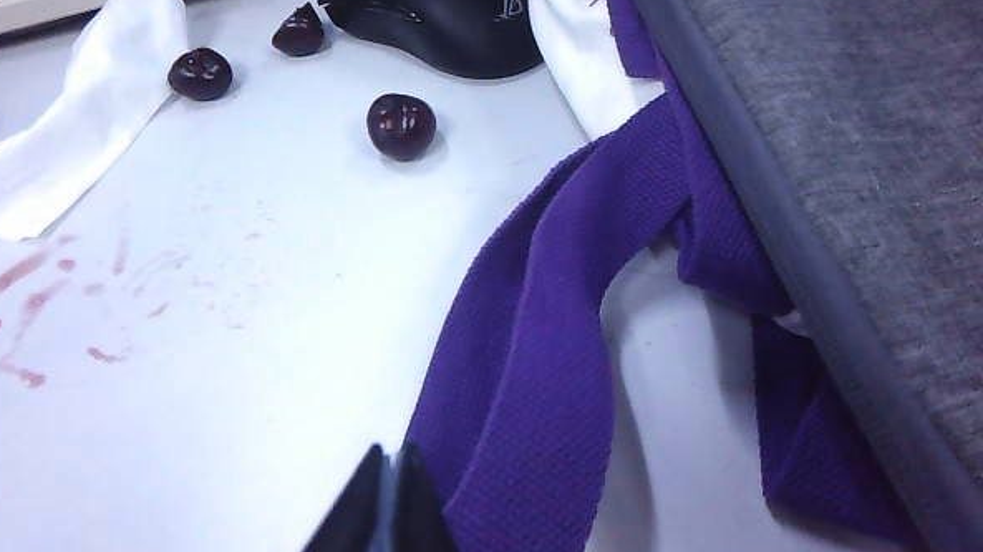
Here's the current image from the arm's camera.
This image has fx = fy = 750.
From the fingertips, the distance to the wet wipe at (72, 126) comes to 31.9 cm.
The distance from the fingertips to the mouse at (436, 10) is 28.3 cm.
For the fingers to line up with the cherry juice at (37, 302), the hand should shift 15.6 cm to the left.
